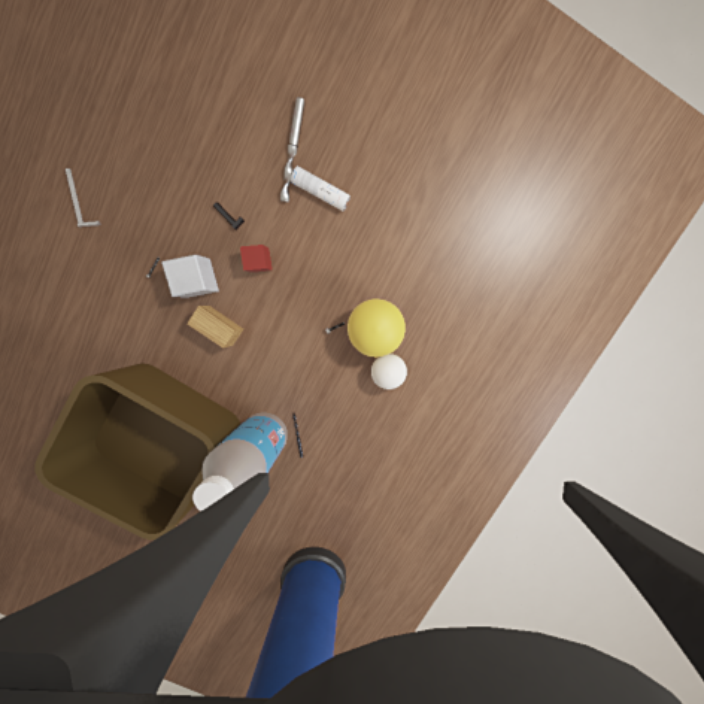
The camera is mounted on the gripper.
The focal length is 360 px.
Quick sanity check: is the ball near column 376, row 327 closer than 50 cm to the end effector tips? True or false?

True

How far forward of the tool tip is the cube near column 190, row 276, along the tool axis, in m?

That'd be 0.291 m.

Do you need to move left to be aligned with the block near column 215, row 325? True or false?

True

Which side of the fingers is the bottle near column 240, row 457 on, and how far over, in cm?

Maybe 15.3 cm to the left.

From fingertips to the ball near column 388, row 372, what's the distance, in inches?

11.7 in in a straight line.

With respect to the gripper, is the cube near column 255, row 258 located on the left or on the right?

left

